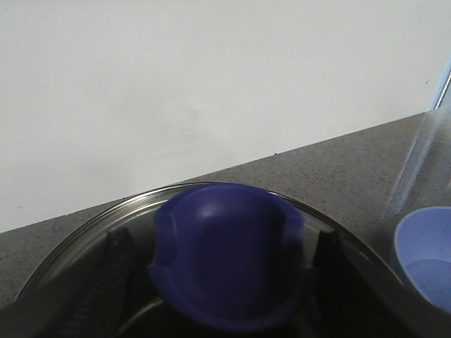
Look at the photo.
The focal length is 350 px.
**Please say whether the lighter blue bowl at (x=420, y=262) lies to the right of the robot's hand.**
Yes

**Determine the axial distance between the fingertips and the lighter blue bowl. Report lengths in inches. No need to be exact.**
7

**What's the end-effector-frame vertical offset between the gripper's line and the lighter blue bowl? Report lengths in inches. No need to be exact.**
down by 6

